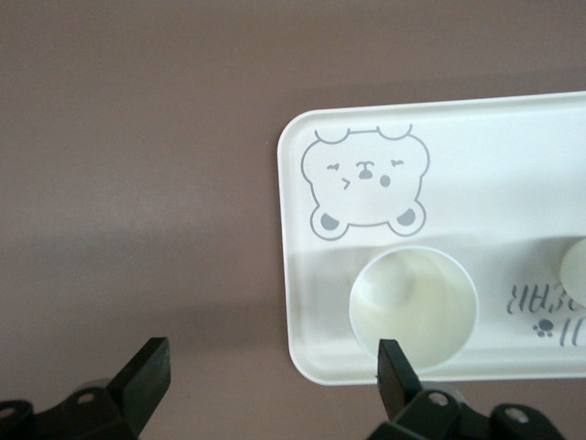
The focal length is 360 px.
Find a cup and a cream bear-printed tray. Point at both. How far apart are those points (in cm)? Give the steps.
Cup: at (414, 297), depth ≈ 29.1 cm
Cream bear-printed tray: at (477, 179), depth ≈ 28.5 cm
Offset across the image ≈ 10.8 cm
Depth offset = 29.1 - 28.5 = 0.6 cm
Total distance = √(offset across the image² + depth offset²) = √(10.8² + 0.6²) = 10.8 cm
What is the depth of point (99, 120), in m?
0.303
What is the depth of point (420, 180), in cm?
28.7
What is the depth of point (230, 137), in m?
0.297
